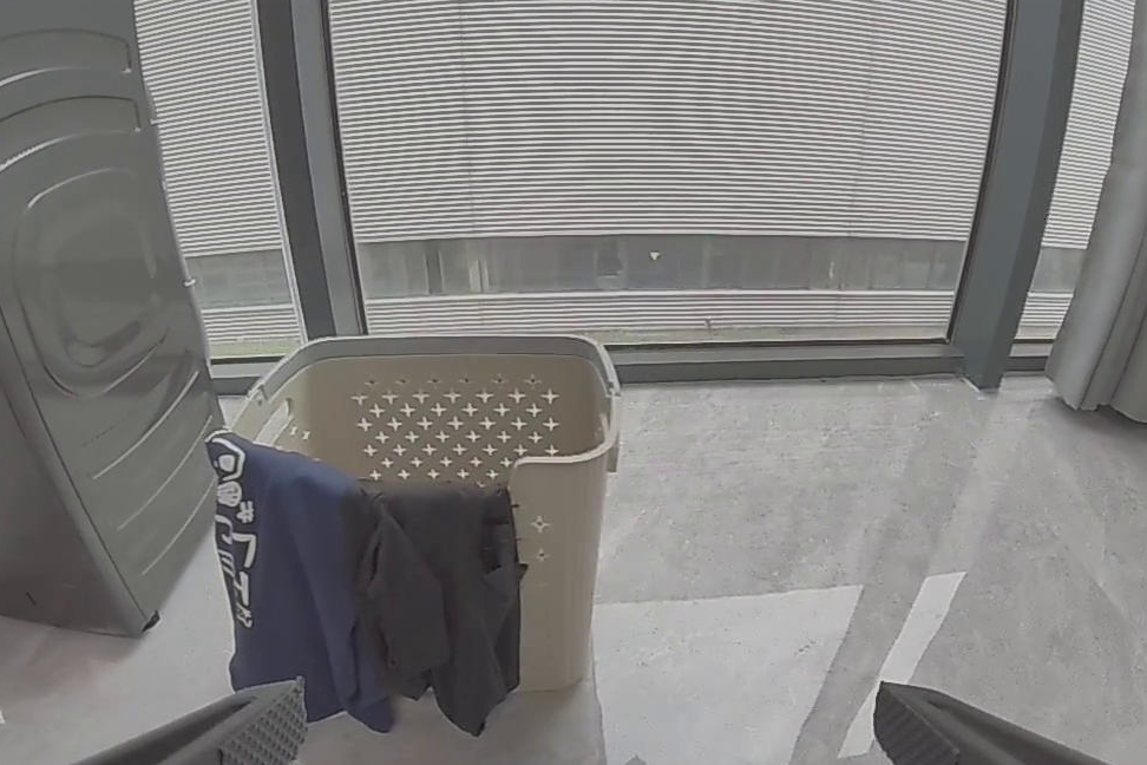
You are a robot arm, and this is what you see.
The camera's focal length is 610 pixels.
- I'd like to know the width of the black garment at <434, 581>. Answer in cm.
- Around 14.5 cm across.
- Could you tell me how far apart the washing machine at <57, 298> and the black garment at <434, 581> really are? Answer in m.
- Approximately 0.546 m.
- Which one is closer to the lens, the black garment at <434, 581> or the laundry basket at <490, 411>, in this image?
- Looks like the black garment.
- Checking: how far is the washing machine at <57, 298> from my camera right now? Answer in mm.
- About 569 mm.
